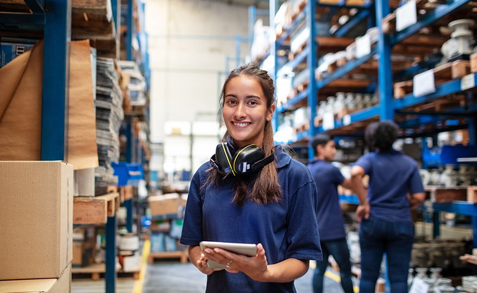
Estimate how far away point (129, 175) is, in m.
3.197
